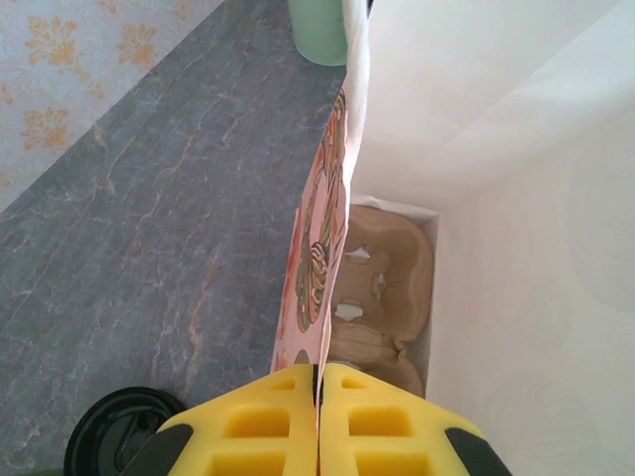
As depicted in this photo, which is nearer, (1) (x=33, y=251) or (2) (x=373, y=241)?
(2) (x=373, y=241)

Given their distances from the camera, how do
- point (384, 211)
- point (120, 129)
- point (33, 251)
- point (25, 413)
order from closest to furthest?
point (384, 211) < point (25, 413) < point (33, 251) < point (120, 129)

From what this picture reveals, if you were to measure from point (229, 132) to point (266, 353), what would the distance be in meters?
0.249

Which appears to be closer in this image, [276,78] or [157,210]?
[157,210]

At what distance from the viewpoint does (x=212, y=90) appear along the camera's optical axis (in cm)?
47.0

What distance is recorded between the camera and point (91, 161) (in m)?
0.452

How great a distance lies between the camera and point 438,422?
0.065 m

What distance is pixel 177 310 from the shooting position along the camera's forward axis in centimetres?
37.9

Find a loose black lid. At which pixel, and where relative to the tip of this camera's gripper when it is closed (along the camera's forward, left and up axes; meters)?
[114,442], offset (0.221, 0.163, -0.132)

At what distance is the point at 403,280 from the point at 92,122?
41.5 cm

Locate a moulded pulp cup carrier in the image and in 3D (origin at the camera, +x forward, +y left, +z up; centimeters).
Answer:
(381, 288), at (30.8, -5.4, -3.9)

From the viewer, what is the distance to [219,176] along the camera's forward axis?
1.401 ft

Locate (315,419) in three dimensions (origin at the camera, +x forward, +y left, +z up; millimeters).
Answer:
(66, 0, -31)

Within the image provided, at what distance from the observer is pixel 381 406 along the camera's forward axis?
7.1 centimetres

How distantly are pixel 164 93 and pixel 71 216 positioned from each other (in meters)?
0.182

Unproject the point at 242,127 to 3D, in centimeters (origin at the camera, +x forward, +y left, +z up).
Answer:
(44.7, 8.0, 12.8)

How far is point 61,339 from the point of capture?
1.248 ft

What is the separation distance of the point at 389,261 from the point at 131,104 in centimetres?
37.6

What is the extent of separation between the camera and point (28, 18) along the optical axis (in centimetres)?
36.1
